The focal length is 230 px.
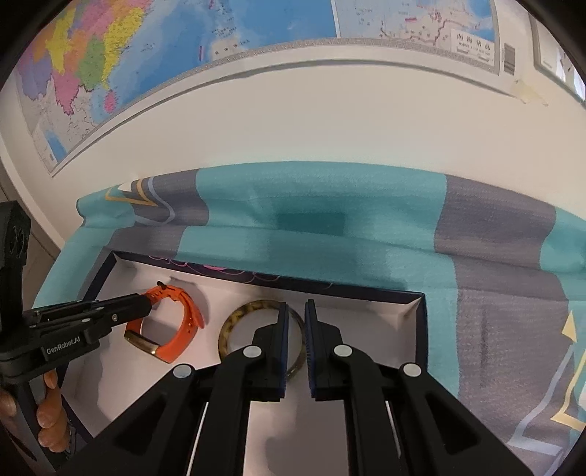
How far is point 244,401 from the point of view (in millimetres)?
57

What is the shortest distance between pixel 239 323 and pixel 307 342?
0.08 metres

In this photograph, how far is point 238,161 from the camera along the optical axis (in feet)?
0.72

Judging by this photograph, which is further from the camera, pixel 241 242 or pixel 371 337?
pixel 241 242

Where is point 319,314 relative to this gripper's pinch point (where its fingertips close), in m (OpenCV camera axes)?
(0.016, 0.006, 0.021)

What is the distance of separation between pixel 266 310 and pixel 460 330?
14.4 centimetres

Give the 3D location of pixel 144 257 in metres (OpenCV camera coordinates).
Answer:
(-0.143, 0.004, 0.181)

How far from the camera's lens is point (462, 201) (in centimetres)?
16.0

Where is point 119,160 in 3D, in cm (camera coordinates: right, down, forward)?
(-27.1, -14.4, 24.8)

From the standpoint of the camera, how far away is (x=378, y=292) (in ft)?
0.41

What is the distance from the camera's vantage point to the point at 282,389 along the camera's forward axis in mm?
66

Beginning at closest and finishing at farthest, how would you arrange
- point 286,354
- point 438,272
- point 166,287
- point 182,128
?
point 286,354, point 438,272, point 166,287, point 182,128

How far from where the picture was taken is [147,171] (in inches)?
10.07

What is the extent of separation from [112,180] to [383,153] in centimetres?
41.7

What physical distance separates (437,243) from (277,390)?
20.5 cm

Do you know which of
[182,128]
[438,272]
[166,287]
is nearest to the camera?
[438,272]

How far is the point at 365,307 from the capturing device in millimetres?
140

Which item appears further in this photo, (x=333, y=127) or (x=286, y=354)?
(x=333, y=127)

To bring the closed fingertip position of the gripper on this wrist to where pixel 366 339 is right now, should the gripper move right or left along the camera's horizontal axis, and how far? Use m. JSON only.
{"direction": "right", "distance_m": 0.046}

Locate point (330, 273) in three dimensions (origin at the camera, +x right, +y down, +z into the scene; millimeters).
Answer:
(27, 15, 167)

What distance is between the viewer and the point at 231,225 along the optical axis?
0.25 m

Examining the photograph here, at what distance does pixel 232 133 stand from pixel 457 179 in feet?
0.72

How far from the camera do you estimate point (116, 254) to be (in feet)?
0.65

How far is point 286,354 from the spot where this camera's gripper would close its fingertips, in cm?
4.5

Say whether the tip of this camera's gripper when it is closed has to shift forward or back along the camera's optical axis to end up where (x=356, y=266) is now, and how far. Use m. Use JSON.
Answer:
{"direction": "forward", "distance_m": 0.037}

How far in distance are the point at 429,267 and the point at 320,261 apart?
0.09 meters

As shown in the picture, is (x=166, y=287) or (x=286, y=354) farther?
(x=166, y=287)
